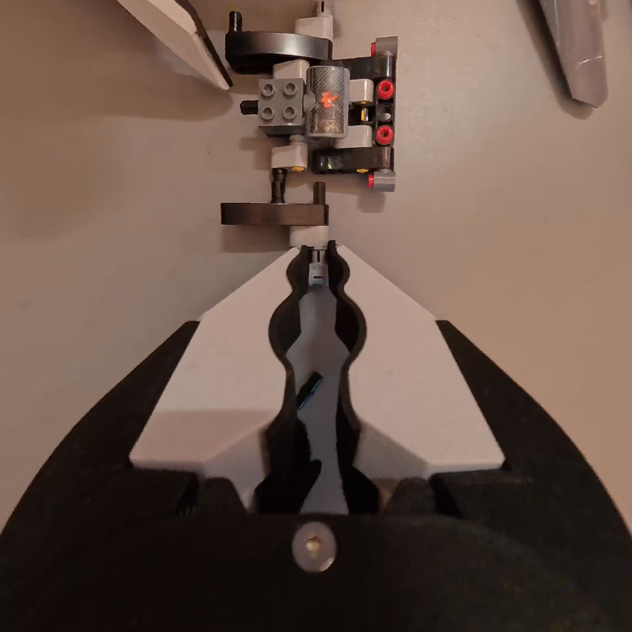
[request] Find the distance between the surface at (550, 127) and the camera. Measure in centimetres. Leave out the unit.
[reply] 14.5
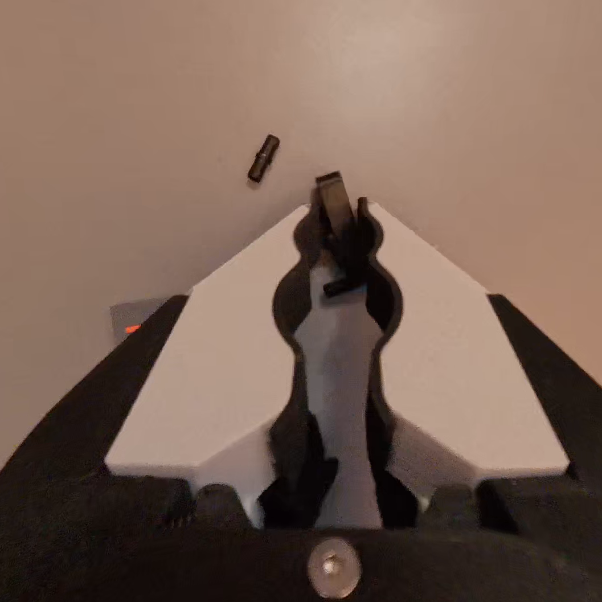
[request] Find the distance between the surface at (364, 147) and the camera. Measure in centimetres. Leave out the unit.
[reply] 15.3
